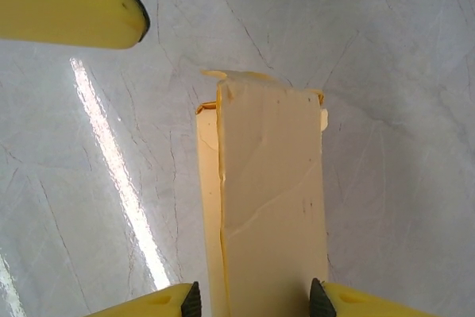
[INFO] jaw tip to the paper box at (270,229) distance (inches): 1.0
